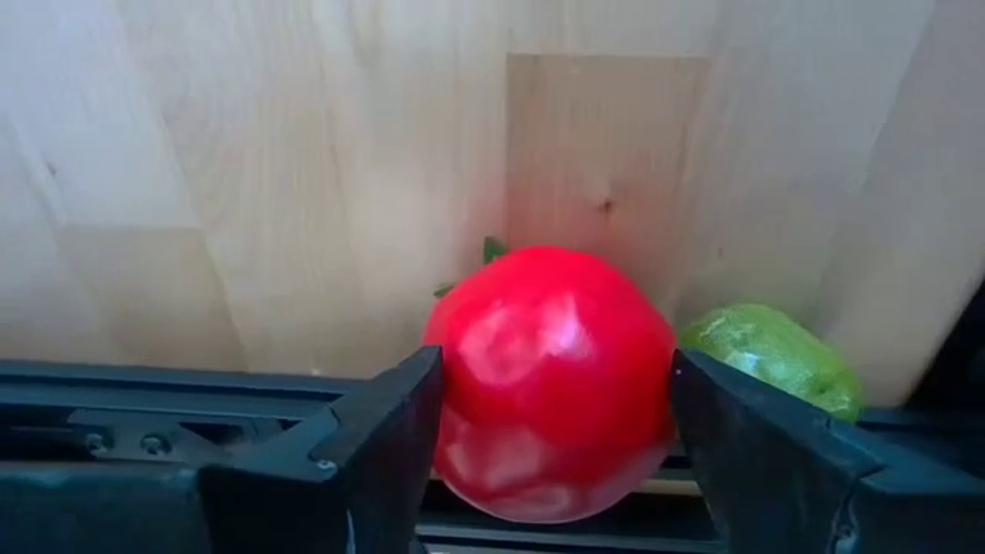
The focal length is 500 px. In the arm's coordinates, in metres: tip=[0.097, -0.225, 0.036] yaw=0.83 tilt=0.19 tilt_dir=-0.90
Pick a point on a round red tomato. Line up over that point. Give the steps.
Round red tomato: at (550, 382)
Going straight down, the gripper lands at: (542, 369)
Gap right in the image ≈ 0.001 m
Gap up in the image ≈ 0.004 m
Image right, in the arm's axes = (cos(yaw), sin(yaw)) = (cos(0.83), sin(0.83)) = (0.675, 0.738)
Image up, in the arm's axes = (-sin(yaw), cos(yaw)) = (-0.738, 0.675)
Move = gap right * image right + gap up * image up = 0.001 * (0.675, 0.738) + 0.004 * (-0.738, 0.675) = (-0.002, 0.003) m
Target = tip + move = (0.097, -0.225) + (-0.002, 0.003) = (0.095, -0.222) m
Distance to move = sqrt((-0.002)^2 + 0.003^2) = 0.004 m
Lined up already (within 0.02 m)? 0.004 < 0.02, so yes
